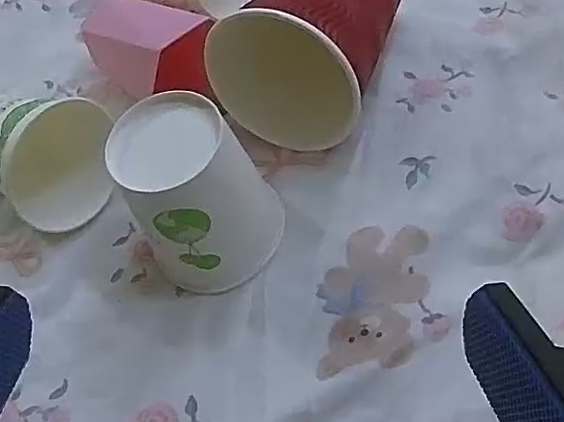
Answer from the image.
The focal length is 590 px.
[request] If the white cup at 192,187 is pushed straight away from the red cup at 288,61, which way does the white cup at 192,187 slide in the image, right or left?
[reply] left
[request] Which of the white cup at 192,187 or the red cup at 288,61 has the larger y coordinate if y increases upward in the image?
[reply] the red cup
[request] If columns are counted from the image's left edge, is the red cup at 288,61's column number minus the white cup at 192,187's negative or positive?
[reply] positive
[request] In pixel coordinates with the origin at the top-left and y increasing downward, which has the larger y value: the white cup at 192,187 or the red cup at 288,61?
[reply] the white cup
